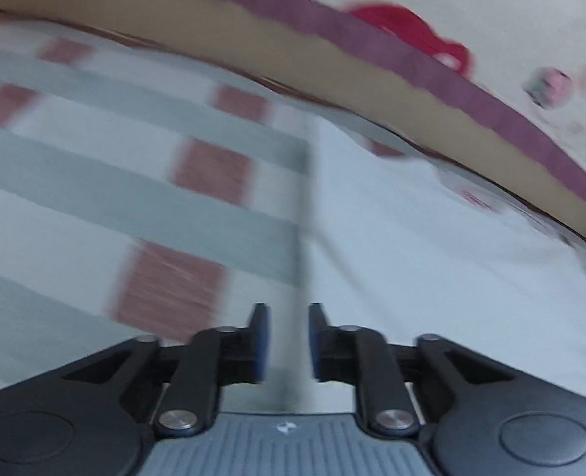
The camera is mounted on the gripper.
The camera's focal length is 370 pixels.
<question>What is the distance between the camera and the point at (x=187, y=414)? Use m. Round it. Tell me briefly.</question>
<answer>Relative to the camera, the point at (x=187, y=414) sits at a depth of 0.06 m.</answer>
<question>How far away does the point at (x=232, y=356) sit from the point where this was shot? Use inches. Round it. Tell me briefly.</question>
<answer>The depth of the point at (x=232, y=356) is 4 in.</answer>
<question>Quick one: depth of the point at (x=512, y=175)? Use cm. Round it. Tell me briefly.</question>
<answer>In camera coordinates, the point at (x=512, y=175) has a depth of 54 cm.</answer>
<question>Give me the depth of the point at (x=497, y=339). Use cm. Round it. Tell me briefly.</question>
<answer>The estimated depth of the point at (x=497, y=339) from the camera is 30 cm.</answer>
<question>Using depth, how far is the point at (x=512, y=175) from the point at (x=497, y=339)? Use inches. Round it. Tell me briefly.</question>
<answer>Going straight from the point at (x=512, y=175) to the point at (x=497, y=339) covers 14 in.</answer>
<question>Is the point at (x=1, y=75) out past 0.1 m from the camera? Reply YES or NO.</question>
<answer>YES</answer>
